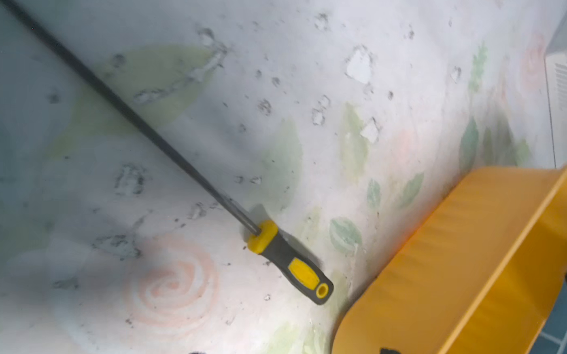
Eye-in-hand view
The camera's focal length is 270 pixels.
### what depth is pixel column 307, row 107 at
approx. 0.137m

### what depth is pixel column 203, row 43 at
approx. 0.108m

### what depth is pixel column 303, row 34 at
approx. 0.129m

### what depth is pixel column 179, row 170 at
approx. 0.112m

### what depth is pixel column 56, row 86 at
approx. 0.090m

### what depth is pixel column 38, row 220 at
approx. 0.092m

